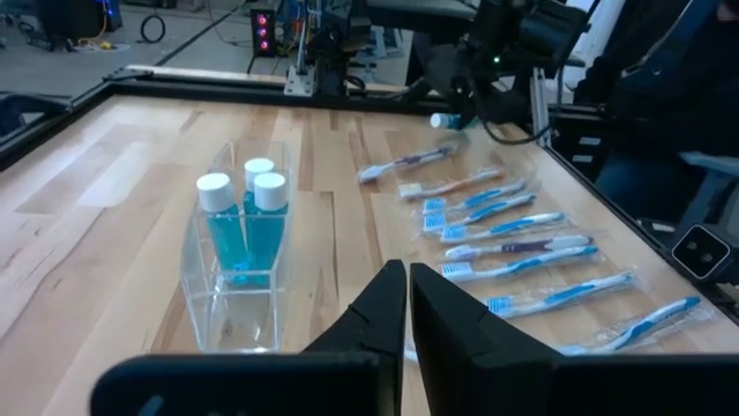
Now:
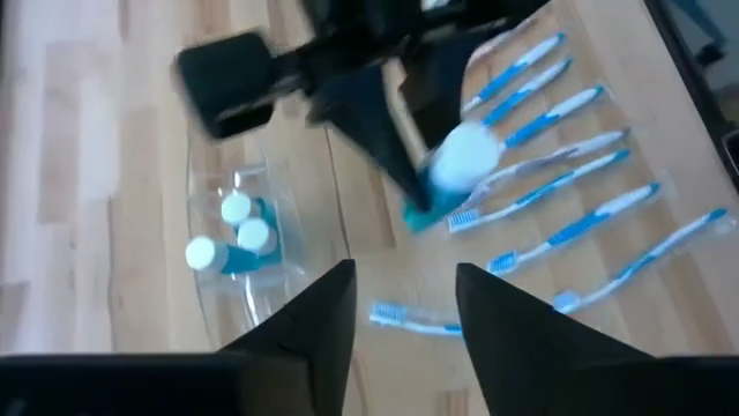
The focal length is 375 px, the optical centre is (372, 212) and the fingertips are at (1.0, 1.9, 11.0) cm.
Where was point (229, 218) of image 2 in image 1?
[249, 169]
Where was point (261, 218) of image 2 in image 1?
[280, 174]
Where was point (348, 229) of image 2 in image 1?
[339, 263]
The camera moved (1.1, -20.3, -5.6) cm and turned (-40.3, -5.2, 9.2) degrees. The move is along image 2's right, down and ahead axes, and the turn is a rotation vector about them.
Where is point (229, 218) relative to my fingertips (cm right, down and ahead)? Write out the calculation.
Match in image 1: (249, 169)
Lens distortion: small
Without the rotation = (249, 169) rotated by (40.3, 5.2, -9.2) degrees = (211, -146)
Parallax in y = -146 - 218 = -364 px
Pixels from centre = -146 - 212 = -358 px
Depth = (focal length * move down - pixels from centre * move ahead) / parallax = (375 * (-20.3) - (-358) * (-5.6)) / (-364) = (-7612.5 - 2004.8) / (-364) = -9617.3 / (-364) = 26.4 cm
Right of the camera: about -10.2 cm
Down from the camera: about 0.5 cm
Offset = (right, down, depth) - fingertips = (-10.2, 0.5, 26.4) - (1.0, 1.9, 11.0) = (-11.2, -1.4, 15.4) cm
Between the fingers? no
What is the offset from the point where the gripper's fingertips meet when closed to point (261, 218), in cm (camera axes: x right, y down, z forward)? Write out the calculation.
Match in image 1: (280, 174)
Lens distortion: small
Without the rotation = (280, 174) rotated by (40.3, 5.2, -9.2) degrees = (253, -147)
Parallax in y = -147 - 218 = -365 px
Pixels from centre = -147 - 212 = -359 px
Depth = (focal length * move down - pixels from centre * move ahead) / parallax = (375 * (-20.3) - (-359) * (-5.6)) / (-365) = (-7612.5 - 2010.4) / (-365) = -9622.9 / (-365) = 26.4 cm
Right of the camera = (x - centre x) * depth / focal length = (261 - 372) * 26.4 / 375 = -7.8 cm
Down from the camera = (y - centre y) * depth / focal length = (218 - 212) * 26.4 / 375 = 0.4 cm
Offset = (right, down, depth) - fingertips = (-7.8, 0.4, 26.4) - (1.0, 1.9, 11.0) = (-8.8, -1.5, 15.4) cm
Between the fingers? no
